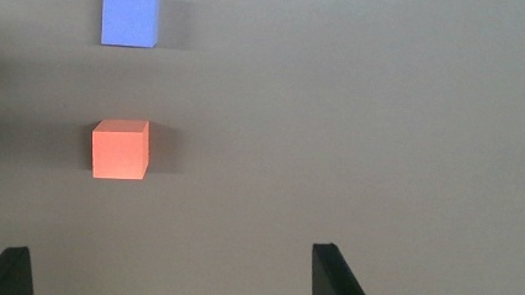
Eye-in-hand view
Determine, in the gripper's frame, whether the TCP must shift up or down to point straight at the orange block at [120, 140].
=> The gripper should go down.
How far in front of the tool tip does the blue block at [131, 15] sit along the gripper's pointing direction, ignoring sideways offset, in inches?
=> 15.8in forward.
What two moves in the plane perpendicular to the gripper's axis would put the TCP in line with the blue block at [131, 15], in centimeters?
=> It's 6.9cm to the left and 8.8cm up.
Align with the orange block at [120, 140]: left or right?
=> Looks like left.
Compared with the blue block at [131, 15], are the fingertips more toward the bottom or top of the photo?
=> The fingertips are nearer the bottom of the photo than the blue block at [131, 15].
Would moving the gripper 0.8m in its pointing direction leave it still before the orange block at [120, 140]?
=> no
